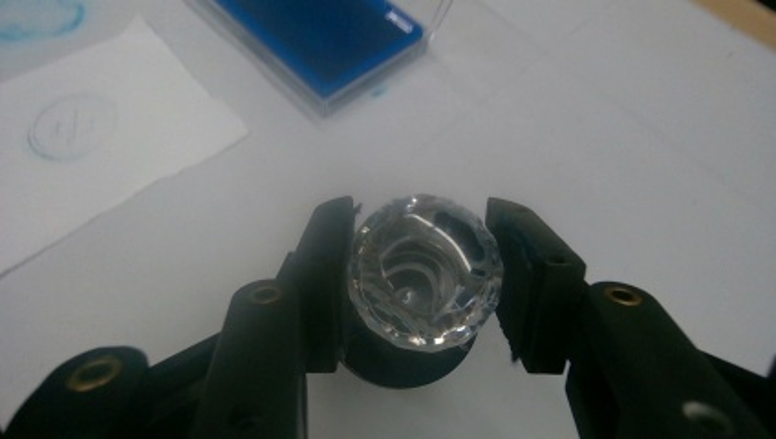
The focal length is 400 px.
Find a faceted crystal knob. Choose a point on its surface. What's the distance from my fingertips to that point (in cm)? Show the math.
Where the fingertips would meet: at (418, 242), depth ≈ 11.2 cm
Faceted crystal knob: at (423, 286), depth ≈ 8.9 cm
Forward = object depth − fingertip depth = 8.9 − 11.2 = -2.3 cm
Right of the fingertips ≈ -0.1 cm
Down from the fingertips ≈ 0.8 cm
Total distance = √(forward² + right² + down²) = √((-2.3)² + (-0.1)² + 0.8²) = 2.4 cm
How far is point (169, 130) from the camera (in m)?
0.212
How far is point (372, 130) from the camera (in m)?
0.228
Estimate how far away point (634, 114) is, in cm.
26.0
